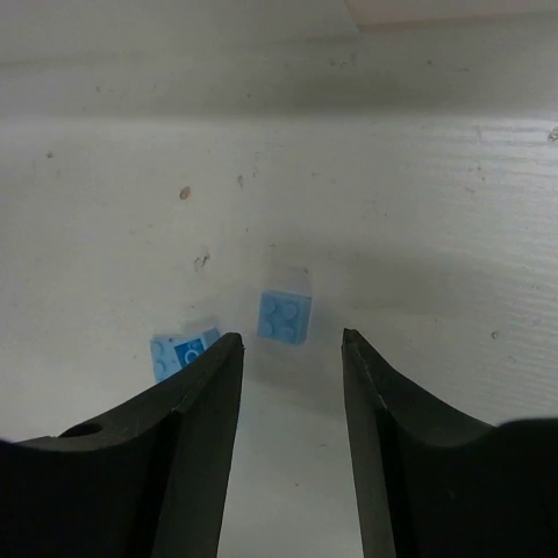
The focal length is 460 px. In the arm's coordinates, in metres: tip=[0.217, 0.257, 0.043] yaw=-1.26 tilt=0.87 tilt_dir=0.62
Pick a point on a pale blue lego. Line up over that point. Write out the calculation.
Pale blue lego: pixel (284, 310)
Going straight down, the gripper lands at: (306, 334)
Gap right in the image ≈ -0.007 m
Gap up in the image ≈ 0.008 m
Image right, in the arm's axes = (cos(yaw), sin(yaw)) = (cos(-1.26), sin(-1.26)) = (0.306, -0.952)
Image up, in the arm's axes = (-sin(yaw), cos(yaw)) = (0.952, 0.306)
Move = gap right × image right + gap up × image up = -0.007 × (0.306, -0.952) + 0.008 × (0.952, 0.306) = (0.005, 0.009) m
Goal = tip + move = (0.217, 0.257) + (0.005, 0.009) = (0.222, 0.266) m
Distance to move = √(0.005² + 0.009²) = 0.010 m
Lined up before moving (within 0.02 m)? 0.010 < 0.02, so yes
